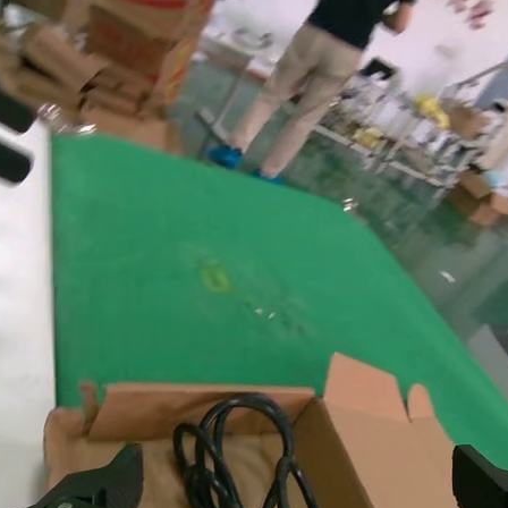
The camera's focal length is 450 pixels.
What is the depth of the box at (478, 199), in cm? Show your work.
Actual size ≈ 58.7 cm
Edges: (458, 183), (499, 215)
Size in the image = √((499 - 458)² + (215 - 183)²) = 52 px
Depth = focal length · actual size / size in the image = 450 · 58.7 / 52 = 508.0 cm
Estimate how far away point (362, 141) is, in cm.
456.6
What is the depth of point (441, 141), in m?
5.25
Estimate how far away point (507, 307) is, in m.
3.35
